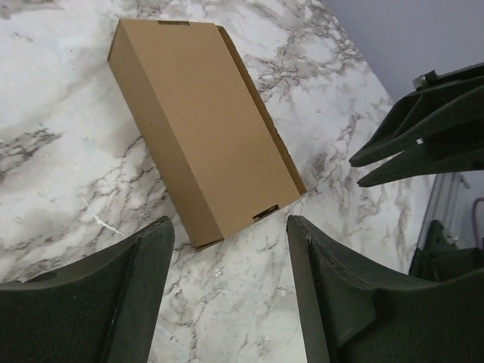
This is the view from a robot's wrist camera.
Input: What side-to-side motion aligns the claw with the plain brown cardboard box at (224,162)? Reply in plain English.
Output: From here, 8 millimetres left.
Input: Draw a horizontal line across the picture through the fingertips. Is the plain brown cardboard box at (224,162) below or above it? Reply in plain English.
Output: The plain brown cardboard box at (224,162) appears above the fingertips in the picture.
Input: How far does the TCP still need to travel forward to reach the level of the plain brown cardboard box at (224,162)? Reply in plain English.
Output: 78 millimetres forward.
